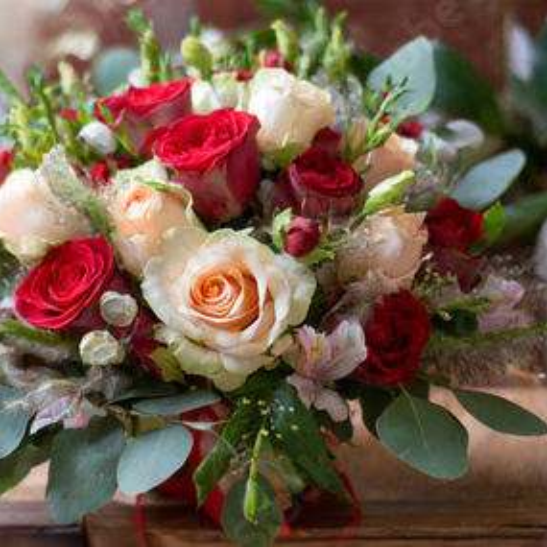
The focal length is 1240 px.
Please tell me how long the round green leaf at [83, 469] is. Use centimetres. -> About 5.8cm.
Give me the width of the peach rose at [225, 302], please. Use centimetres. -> Close to 7.8cm.
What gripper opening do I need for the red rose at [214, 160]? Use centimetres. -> 5.5cm wide.
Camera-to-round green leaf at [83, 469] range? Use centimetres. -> Looks like 62.4cm.
